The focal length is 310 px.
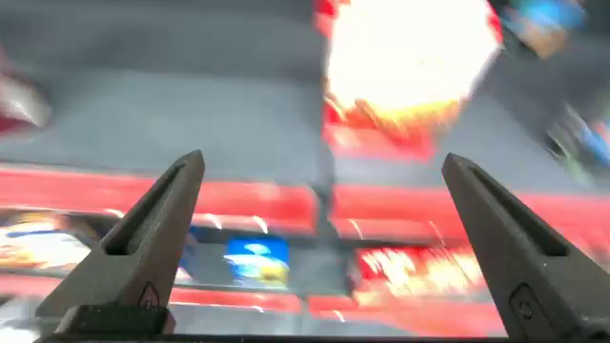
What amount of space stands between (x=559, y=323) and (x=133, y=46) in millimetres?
462

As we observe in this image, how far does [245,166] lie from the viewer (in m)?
0.28

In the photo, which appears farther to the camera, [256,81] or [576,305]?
[256,81]

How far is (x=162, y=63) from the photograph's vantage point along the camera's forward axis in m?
0.37

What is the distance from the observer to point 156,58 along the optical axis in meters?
0.38

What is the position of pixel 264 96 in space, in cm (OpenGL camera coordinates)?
(-4.1, 8.0, -33.7)

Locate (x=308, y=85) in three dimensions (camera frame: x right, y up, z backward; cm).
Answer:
(0.6, 9.5, -34.6)

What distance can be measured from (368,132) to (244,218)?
135 millimetres

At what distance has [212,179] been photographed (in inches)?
11.17

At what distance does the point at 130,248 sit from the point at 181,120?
26.0 centimetres

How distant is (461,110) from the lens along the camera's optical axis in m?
0.32

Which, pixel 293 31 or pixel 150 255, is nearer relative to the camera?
pixel 150 255

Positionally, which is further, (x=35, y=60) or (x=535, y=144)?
(x=35, y=60)

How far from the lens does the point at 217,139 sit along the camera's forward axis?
302 millimetres

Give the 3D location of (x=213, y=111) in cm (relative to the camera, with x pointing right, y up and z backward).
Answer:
(-9.3, 6.1, -32.4)

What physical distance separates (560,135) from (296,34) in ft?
1.01

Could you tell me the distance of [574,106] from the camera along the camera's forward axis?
0.33 metres

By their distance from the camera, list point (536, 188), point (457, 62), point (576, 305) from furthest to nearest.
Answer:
1. point (536, 188)
2. point (457, 62)
3. point (576, 305)

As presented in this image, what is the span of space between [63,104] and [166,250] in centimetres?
34.1

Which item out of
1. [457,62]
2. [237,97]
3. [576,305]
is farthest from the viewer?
[237,97]

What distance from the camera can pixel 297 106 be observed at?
327 millimetres

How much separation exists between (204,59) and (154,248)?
344 millimetres

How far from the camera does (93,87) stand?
350 mm
